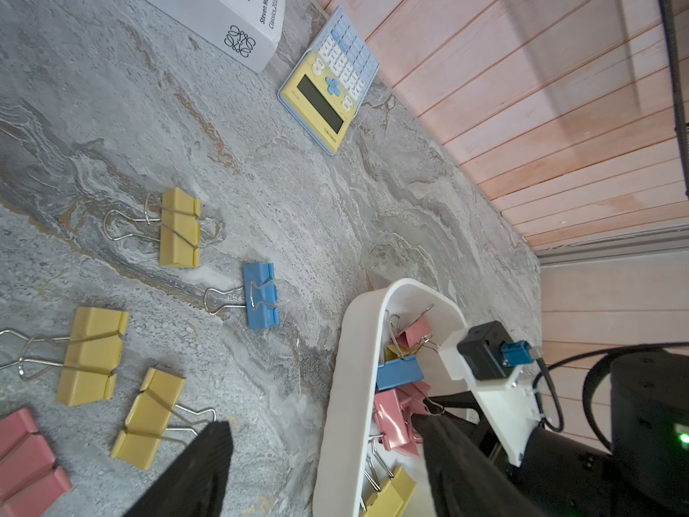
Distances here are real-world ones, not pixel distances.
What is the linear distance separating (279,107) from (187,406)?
0.839 feet

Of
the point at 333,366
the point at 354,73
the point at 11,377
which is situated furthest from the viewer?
the point at 354,73

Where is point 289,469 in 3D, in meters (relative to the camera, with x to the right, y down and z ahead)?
(-0.048, 0.170, 0.243)

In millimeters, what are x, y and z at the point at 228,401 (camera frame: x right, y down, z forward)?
(-91, 104, 217)

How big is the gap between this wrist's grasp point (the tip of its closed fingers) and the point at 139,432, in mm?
150

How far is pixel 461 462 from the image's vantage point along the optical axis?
2.81 inches

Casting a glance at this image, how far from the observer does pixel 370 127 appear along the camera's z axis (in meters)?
0.374

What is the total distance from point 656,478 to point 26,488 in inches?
12.62

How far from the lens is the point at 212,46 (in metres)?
0.245

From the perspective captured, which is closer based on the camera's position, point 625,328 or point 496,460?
point 496,460

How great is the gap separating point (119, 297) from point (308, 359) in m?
0.158

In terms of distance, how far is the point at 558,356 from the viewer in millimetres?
722

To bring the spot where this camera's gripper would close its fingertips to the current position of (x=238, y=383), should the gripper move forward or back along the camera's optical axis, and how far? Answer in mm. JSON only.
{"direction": "forward", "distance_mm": 130}

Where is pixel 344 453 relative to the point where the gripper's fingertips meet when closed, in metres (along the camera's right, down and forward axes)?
(0.005, 0.095, 0.138)

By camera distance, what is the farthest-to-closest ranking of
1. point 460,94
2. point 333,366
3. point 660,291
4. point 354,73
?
point 660,291, point 460,94, point 354,73, point 333,366

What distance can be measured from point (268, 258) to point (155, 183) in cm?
10.1

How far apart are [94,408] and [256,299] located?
0.381 feet

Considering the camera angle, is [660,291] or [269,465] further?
[660,291]

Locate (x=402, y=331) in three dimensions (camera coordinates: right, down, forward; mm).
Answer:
(65, 79, 336)

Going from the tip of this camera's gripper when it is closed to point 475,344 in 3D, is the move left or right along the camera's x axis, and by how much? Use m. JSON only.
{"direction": "right", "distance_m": 0.097}

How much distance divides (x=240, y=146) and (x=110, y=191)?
0.346 feet

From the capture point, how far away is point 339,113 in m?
0.318

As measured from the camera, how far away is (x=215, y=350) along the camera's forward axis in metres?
0.216

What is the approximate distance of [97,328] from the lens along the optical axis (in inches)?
6.22

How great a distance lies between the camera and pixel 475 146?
0.530 meters

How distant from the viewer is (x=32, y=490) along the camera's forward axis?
135 millimetres

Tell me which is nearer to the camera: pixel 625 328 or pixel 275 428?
pixel 275 428
